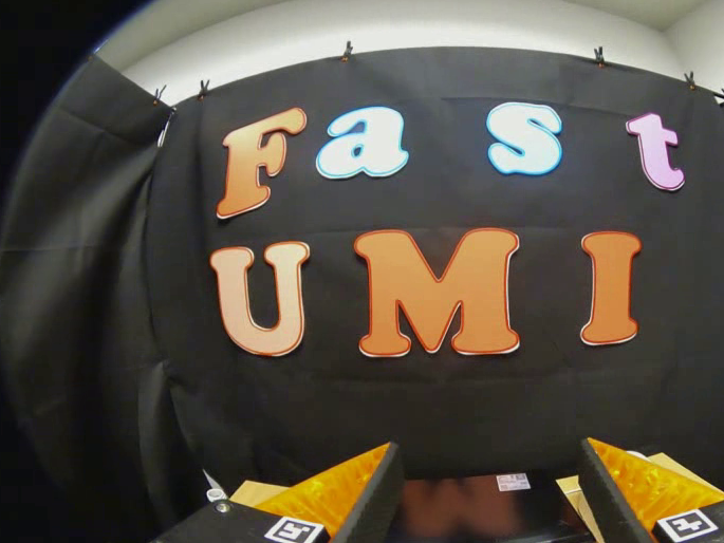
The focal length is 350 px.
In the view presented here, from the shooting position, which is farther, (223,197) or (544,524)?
(223,197)

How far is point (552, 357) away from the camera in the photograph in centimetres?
64.4

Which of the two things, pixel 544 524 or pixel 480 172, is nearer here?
pixel 544 524

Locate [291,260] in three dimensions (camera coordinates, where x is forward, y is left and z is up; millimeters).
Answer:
(806, 169, 32)

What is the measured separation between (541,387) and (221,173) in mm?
1035

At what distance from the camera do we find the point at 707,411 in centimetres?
50.5

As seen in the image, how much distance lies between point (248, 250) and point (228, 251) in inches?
2.73

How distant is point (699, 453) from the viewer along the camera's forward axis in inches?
19.28

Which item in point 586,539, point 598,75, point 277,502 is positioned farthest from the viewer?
point 598,75

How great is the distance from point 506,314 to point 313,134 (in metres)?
0.689

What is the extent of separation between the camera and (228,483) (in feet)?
2.875

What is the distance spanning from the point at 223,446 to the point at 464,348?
2.697 ft

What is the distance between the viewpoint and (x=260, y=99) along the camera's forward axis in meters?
0.894

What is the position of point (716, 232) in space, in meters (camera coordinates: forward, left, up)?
(0.554, -0.905, 0.161)

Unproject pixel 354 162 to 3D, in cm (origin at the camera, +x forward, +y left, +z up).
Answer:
(78.7, 3.3, 29.2)

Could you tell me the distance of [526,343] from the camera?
26.00 inches

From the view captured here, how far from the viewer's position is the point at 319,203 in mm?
800

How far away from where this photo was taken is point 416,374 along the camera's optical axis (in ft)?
2.344

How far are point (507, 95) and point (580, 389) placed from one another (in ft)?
2.804

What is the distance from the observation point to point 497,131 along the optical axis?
716 millimetres

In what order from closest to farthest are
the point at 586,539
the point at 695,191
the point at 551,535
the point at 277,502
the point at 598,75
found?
the point at 277,502 → the point at 586,539 → the point at 551,535 → the point at 695,191 → the point at 598,75

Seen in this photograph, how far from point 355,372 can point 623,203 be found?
2.552 feet

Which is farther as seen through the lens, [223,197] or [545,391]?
[223,197]
